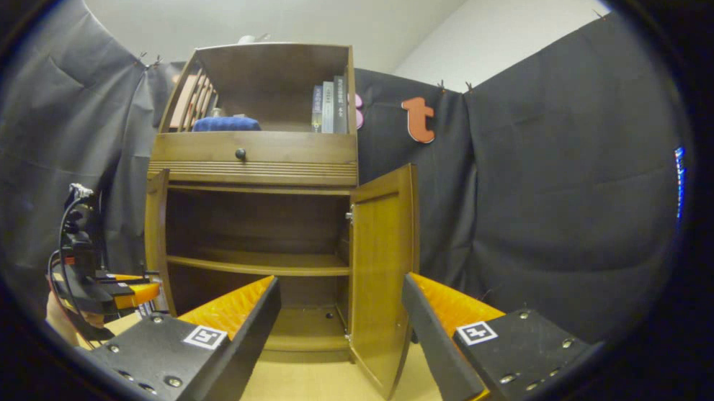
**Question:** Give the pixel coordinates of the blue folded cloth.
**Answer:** x=225, y=124

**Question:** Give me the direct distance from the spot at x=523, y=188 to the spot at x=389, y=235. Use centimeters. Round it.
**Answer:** 93

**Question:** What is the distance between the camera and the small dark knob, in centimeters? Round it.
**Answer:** 46

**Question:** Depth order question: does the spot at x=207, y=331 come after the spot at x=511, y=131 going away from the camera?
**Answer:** No.

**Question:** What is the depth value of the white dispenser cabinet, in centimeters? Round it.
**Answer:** Not in view.

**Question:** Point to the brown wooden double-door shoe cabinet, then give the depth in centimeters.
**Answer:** x=255, y=235, 80 centimeters

